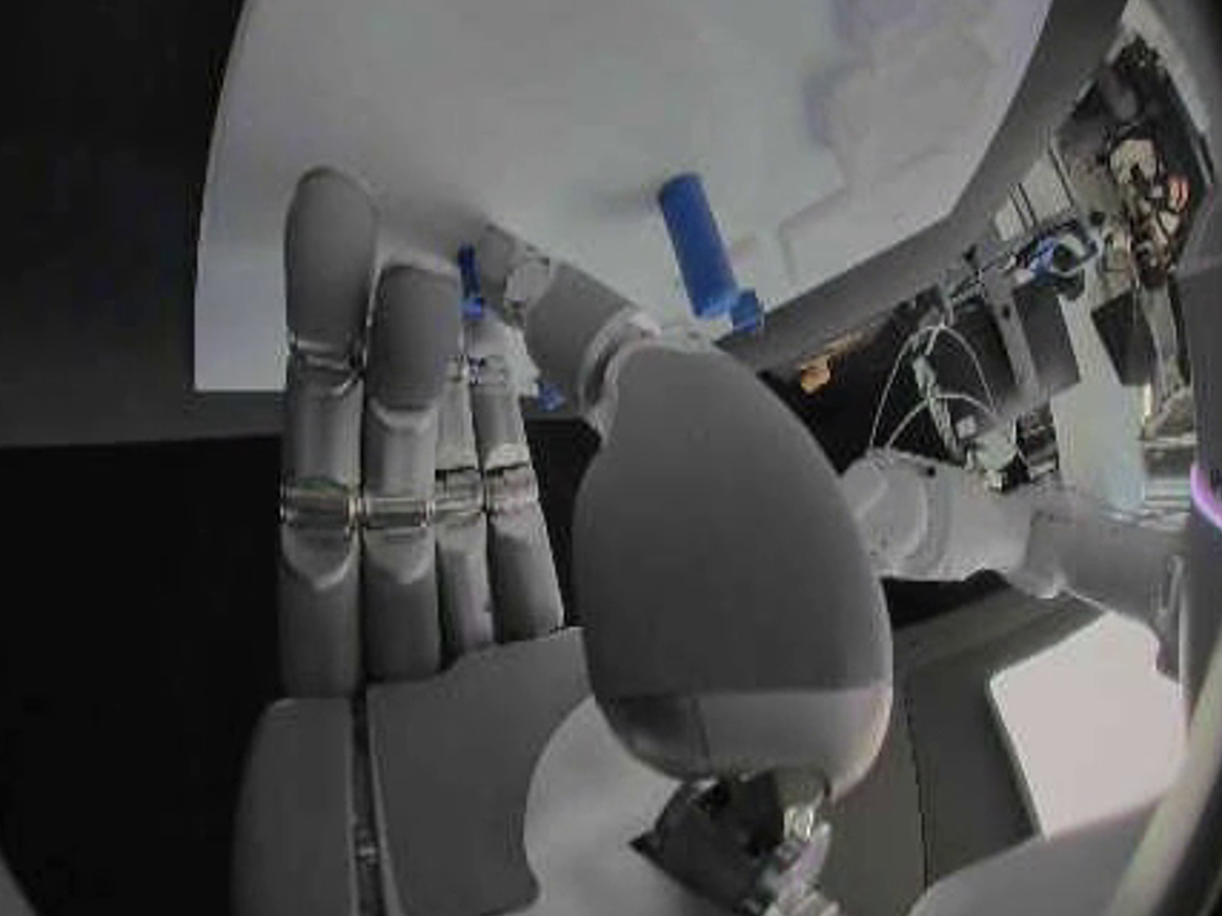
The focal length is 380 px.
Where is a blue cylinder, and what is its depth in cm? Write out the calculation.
Location: (699, 247)
Edge pixels: (676, 180), (720, 313)
Apparent span = √((720 - 676)² + (313 - 180)²) = 140 px
Real span ≈ 4.0 cm
Distance = focal length × real span / apparent span = 380 × 4.0 / 140 = 10.9 cm
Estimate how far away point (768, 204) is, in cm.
16.3
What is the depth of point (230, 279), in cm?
9.6
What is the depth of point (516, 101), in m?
0.084
